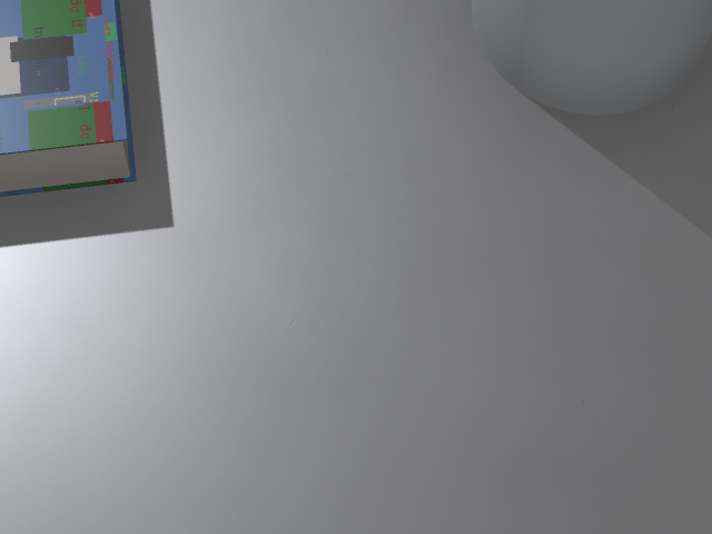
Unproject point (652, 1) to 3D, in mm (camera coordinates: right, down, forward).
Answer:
(98, -88, 522)

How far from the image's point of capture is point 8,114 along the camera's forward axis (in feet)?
1.796

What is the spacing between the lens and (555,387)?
53.8cm

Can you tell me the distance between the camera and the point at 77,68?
0.556 metres

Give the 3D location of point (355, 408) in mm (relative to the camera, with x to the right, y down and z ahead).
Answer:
(0, 48, 534)

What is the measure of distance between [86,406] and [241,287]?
2.67 inches

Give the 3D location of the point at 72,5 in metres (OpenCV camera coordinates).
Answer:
(-0.102, -0.094, 0.568)

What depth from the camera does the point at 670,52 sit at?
0.557m

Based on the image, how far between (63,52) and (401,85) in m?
0.124

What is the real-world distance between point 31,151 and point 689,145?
0.237m

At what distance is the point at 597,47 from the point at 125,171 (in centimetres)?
17.3

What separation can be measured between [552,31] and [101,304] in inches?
7.19

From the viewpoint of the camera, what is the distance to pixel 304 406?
534mm

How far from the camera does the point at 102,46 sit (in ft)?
1.838

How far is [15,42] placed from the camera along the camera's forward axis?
1.838 feet

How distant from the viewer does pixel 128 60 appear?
0.593 m

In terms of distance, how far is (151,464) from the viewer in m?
0.524
